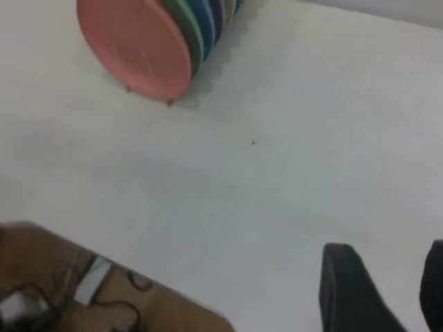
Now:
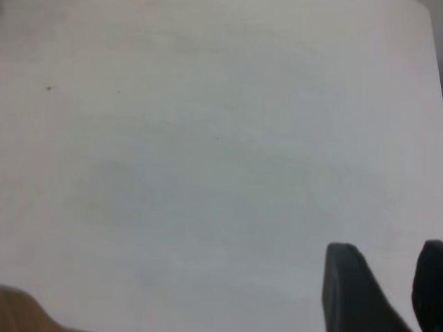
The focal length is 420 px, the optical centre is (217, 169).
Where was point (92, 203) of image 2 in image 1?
[279, 255]
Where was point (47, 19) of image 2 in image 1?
[253, 84]
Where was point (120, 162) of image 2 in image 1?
[305, 221]
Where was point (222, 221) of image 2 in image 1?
[398, 296]
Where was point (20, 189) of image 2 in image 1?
[223, 233]
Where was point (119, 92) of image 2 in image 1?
[309, 155]
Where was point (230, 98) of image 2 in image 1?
[417, 170]
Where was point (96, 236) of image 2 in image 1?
[280, 286]
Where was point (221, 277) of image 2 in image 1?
out of view
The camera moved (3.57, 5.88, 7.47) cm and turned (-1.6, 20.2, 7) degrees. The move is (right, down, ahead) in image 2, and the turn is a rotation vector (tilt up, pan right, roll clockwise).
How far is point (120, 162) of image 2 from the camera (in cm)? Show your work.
In image 1: (305, 221)
Lens distortion: small
Corrected for the turn = (305, 221) rotated by (1.6, -20.2, -7) degrees = (160, 207)
Shift in y = 207 - 162 = 45 px
Pixels from centre = 207 - 169 = 38 px
Depth = (focal length × move down - pixels from centre × move ahead) / shift = (420 × 5.88 - 38 × 7.47) / 45 = (2469.6 - 283.86) / 45 = 2185.74 / 45 = 48.6 cm
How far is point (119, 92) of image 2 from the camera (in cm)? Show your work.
In image 1: (309, 155)
Lens distortion: small
Corrected for the turn = (309, 155) rotated by (1.6, -20.2, -7) degrees = (156, 141)
Shift in y = 141 - 92 = 49 px
Pixels from centre = 141 - 169 = -28 px
Depth = (focal length × move down - pixels from centre × move ahead) / shift = (420 × 5.88 - (-28) × 7.47) / 49 = (2469.6 - (-209.16)) / 49 = 2678.76 / 49 = 54.7 cm
